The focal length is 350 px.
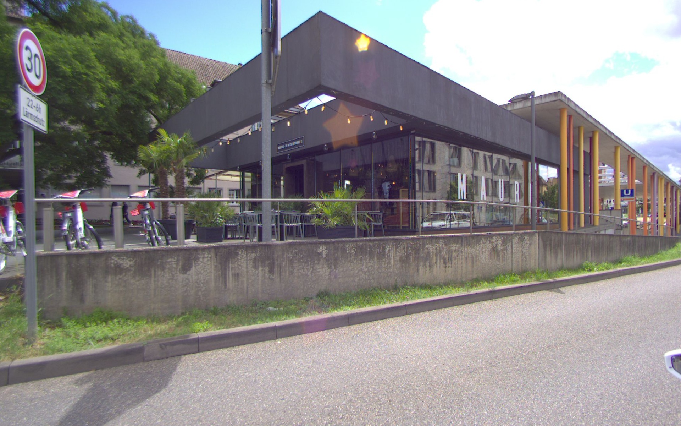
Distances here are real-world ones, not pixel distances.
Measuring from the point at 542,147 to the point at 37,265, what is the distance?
60.9 ft

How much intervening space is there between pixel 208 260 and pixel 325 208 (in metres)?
3.82

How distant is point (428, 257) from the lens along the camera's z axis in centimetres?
691

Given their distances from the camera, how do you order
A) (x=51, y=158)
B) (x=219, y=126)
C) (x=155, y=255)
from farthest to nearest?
(x=51, y=158) → (x=219, y=126) → (x=155, y=255)

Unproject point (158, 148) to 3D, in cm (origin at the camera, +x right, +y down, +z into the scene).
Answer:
(-546, -189, 1029)

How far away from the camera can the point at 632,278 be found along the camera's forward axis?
8150 mm

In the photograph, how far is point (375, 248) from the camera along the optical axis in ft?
20.7

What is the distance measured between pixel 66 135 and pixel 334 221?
1107 cm

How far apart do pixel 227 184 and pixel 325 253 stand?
1186 inches

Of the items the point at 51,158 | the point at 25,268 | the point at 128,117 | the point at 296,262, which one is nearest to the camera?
the point at 25,268

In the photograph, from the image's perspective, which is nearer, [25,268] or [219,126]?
[25,268]

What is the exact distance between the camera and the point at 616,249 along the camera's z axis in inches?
435

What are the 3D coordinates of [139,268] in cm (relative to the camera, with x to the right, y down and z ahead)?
(-266, 66, 457)

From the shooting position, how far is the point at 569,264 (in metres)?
9.29

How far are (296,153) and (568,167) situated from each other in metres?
13.6

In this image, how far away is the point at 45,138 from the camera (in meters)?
14.6

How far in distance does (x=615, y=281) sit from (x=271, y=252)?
768cm

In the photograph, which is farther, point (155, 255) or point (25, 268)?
point (155, 255)

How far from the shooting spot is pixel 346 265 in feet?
19.9

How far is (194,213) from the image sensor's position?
8.82 m

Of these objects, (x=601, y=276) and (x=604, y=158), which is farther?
(x=604, y=158)

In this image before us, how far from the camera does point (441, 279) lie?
23.1ft

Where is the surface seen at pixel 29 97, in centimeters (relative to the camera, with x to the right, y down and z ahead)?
(-318, -115, 355)
